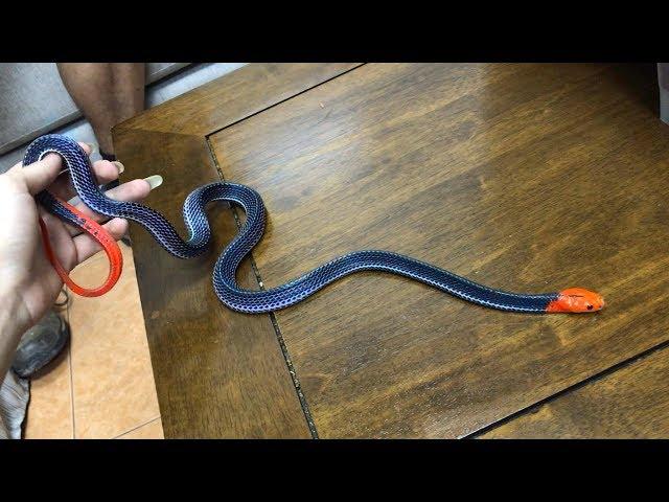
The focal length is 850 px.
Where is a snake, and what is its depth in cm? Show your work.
Position in the image: (249, 243)
Endpoints: (36, 197), (596, 310)
Apparent size = √((596 − 36)² + (310 − 197)²) = 571 px
Actual size ≈ 62.0 cm
Depth = focal length × actual size / apparent size = 850 × 62.0 / 571 = 92.3 cm
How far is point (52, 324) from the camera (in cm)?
129.2
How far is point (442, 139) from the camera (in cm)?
99.7
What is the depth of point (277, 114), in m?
1.069
